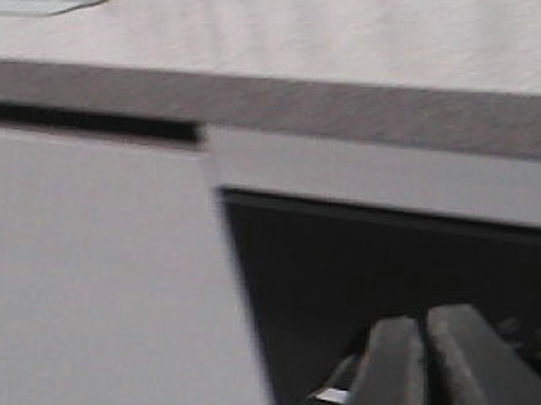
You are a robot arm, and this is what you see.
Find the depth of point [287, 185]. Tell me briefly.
Point [287, 185] appears at a camera distance of 58 cm.

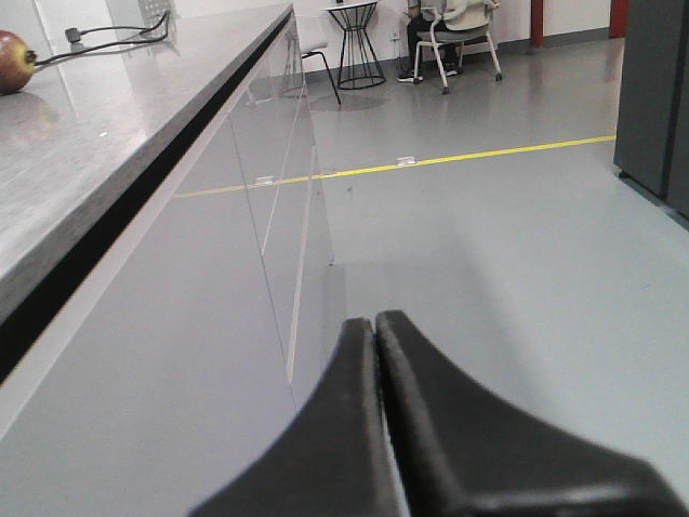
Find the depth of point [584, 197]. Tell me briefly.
Point [584, 197] appears at a camera distance of 219 cm.

